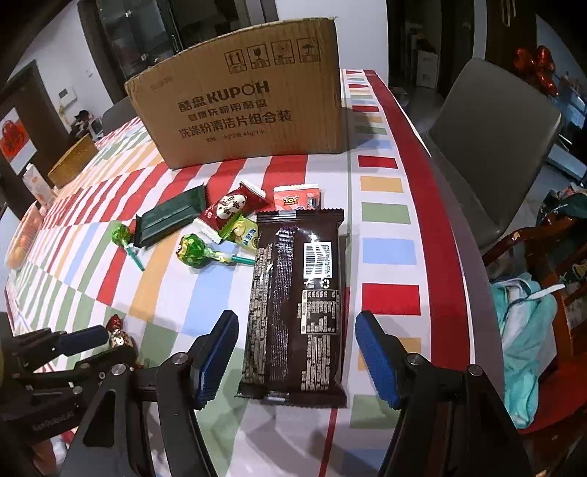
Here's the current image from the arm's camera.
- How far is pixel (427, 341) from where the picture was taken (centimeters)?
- Roughly 11.6 cm.
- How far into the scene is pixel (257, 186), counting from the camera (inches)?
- Roughly 8.3 in.
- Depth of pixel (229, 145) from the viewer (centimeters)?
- Roughly 22.5 cm.
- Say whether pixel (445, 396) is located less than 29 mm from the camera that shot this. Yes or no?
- No.
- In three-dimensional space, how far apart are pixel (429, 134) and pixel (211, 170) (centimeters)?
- Roughly 71.0 cm.
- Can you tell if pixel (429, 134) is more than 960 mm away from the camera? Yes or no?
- No.
